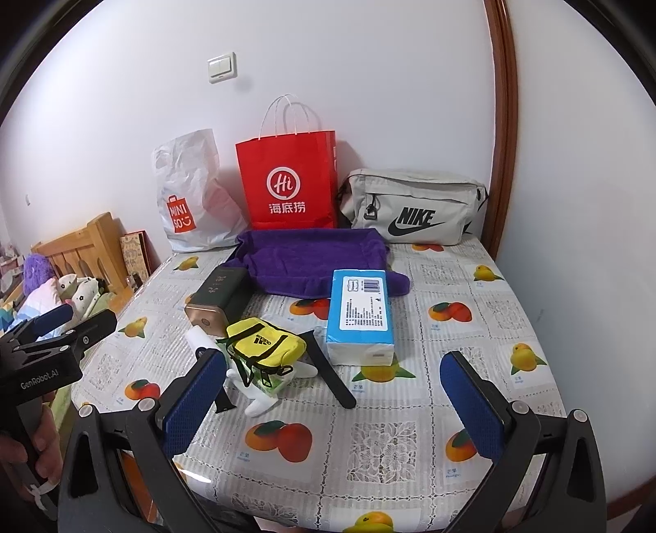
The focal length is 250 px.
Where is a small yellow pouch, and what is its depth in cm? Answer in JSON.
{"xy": [267, 342], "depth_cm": 31.7}
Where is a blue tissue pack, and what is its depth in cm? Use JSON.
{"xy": [361, 310], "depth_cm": 35.5}
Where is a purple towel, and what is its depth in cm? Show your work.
Pixel: (312, 260)
Edge pixels: (221, 264), (387, 263)
Apparent size = √((387 - 221)² + (264 - 263)²) = 166 px
Real size ≈ 35.7 cm
Distance from the camera = focal length × real size / apparent size = 250 × 35.7 / 166 = 53.8 cm
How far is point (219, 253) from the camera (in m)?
0.633
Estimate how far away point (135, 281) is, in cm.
72.3
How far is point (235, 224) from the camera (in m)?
0.639
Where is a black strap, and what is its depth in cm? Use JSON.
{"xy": [332, 377], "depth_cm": 32.7}
